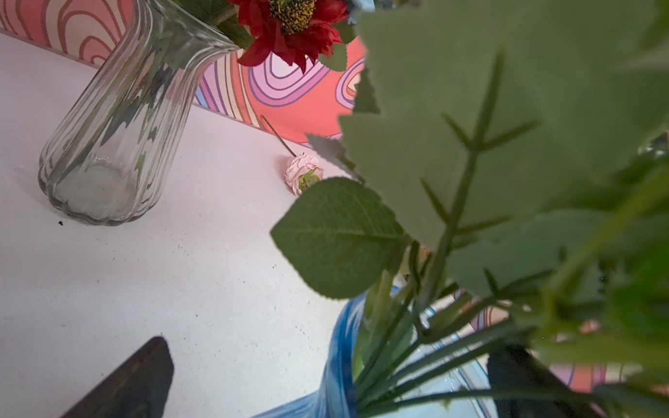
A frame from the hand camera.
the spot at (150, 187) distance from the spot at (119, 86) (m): 0.10
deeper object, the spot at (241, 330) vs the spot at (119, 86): spot at (241, 330)
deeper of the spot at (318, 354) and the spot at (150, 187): spot at (318, 354)
